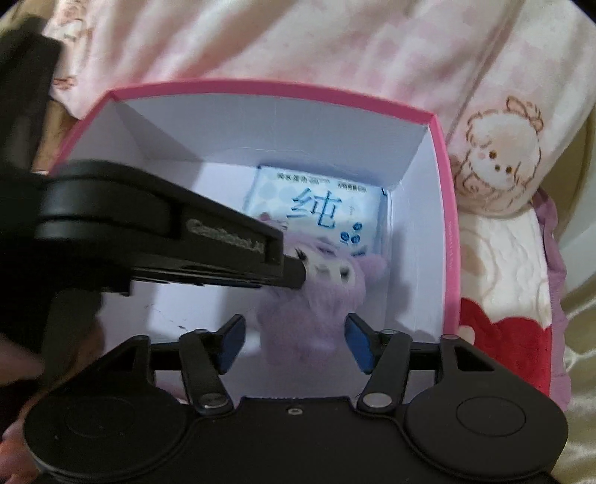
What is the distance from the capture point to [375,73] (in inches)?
7.29

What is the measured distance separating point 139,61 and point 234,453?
304mm

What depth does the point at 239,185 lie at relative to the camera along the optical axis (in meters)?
0.260

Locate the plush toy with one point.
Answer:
(324, 293)

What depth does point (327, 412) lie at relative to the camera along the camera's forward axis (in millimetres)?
56

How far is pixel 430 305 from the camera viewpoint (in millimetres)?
146

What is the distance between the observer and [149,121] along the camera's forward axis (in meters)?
0.212

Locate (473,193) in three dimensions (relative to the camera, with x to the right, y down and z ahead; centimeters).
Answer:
(17.5, -6.8, 23.6)

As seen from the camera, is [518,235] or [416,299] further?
[518,235]

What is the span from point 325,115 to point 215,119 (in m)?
0.093

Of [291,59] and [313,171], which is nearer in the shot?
[291,59]

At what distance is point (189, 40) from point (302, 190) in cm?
17.9

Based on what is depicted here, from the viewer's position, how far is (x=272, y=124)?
0.680 ft

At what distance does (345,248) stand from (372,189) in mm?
67

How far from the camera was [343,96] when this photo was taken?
0.171 meters

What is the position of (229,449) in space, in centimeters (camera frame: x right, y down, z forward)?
(-1.3, 3.6, 4.4)

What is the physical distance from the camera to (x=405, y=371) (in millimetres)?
71

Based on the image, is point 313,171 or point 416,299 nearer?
point 416,299
